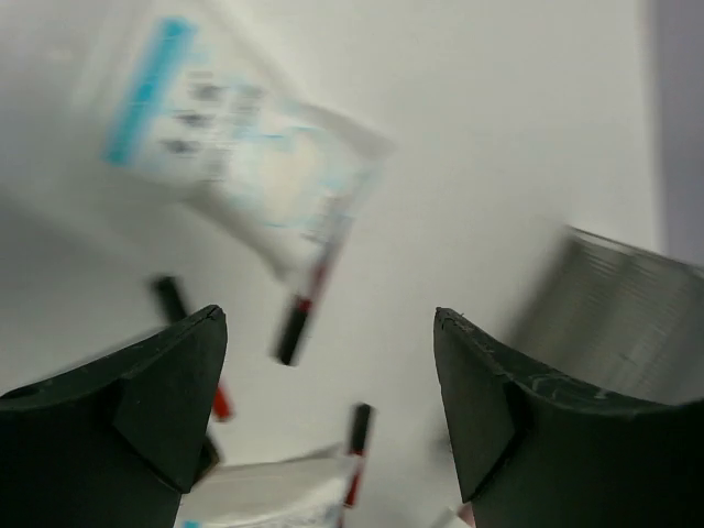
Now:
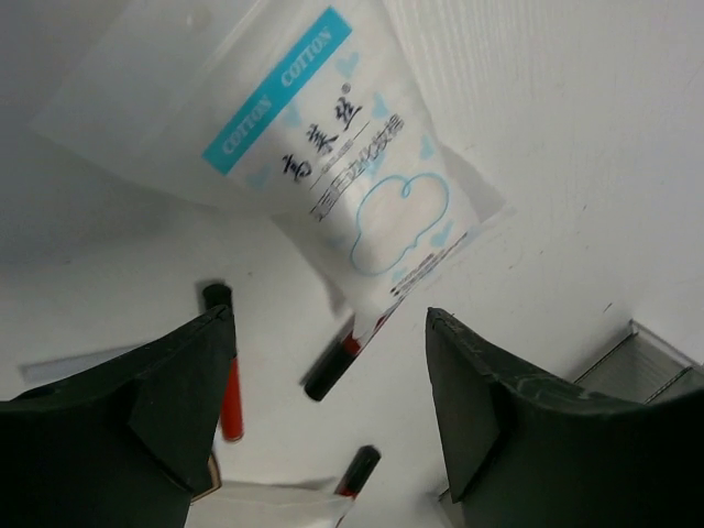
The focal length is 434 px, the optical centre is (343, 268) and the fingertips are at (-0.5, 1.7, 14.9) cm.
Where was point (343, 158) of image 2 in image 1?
[224, 131]
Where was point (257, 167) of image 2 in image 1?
[151, 155]
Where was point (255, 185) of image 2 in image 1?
[155, 170]
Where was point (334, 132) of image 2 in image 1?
[211, 112]
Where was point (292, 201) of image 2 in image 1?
[192, 174]
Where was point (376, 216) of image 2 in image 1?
[268, 172]
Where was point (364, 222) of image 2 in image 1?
[259, 179]
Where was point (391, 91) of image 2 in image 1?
[246, 70]
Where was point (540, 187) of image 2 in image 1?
[429, 122]
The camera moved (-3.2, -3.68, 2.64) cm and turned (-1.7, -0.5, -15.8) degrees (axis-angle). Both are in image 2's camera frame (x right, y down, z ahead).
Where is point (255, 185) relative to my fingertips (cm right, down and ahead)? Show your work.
In image 1: (155, 170)
Lens distortion: small
Corrected for the turn = (155, 170) rotated by (1.7, 0.5, 15.8) degrees = (193, 109)
Disparity in y = 109 - 185 = -76 px
Pixels from centre = 109 - 268 = -159 px
Depth = (focal length × move down - pixels from centre × move ahead) / disparity = (434 × (-3.68) - (-159) × 2.64) / (-76) = (-1597.12 - (-419.76)) / (-76) = -1177.36 / (-76) = 15.5 cm
Right of the camera = (x - centre x) × depth / focal length = (255 - 343) × 15.5 / 434 = -3.1 cm
Down from the camera = (y - centre y) × depth / focal length = (185 - 268) × 15.5 / 434 = -3.0 cm
From the fingertips = (right, down, depth) - fingertips = (-3.1, -3.0, 15.5) - (-0.5, 1.7, 14.9) = (-2.6, -4.7, 0.6) cm
Would closing now pinch that exact spot? no
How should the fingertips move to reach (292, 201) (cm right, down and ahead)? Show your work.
In image 1: (192, 174)
Lens distortion: small
Corrected for the turn = (192, 174) rotated by (1.7, 0.5, 15.8) degrees = (228, 123)
Disparity in y = 123 - 201 = -78 px
Pixels from centre = 123 - 268 = -145 px
Depth = (focal length × move down - pixels from centre × move ahead) / disparity = (434 × (-3.68) - (-145) × 2.64) / (-78) = (-1597.12 - (-382.8)) / (-78) = -1214.32 / (-78) = 15.6 cm
Right of the camera = (x - centre x) × depth / focal length = (292 - 343) × 15.6 / 434 = -1.8 cm
Down from the camera = (y - centre y) × depth / focal length = (201 - 268) × 15.6 / 434 = -2.4 cm
From the fingertips = (right, down, depth) - fingertips = (-1.8, -2.4, 15.6) - (-0.5, 1.7, 14.9) = (-1.3, -4.1, 0.7) cm
Would closing now pinch that exact spot? no
